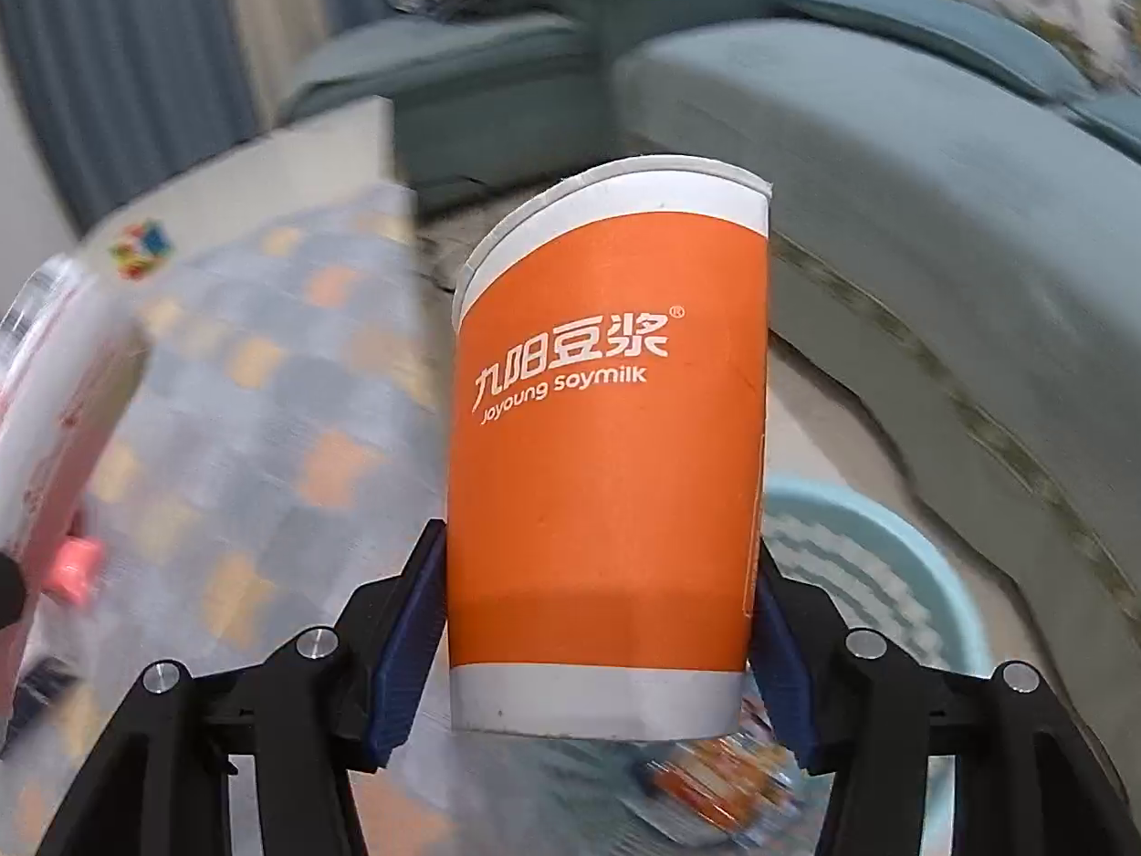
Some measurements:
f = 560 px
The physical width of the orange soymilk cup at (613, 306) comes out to 5.9 cm.
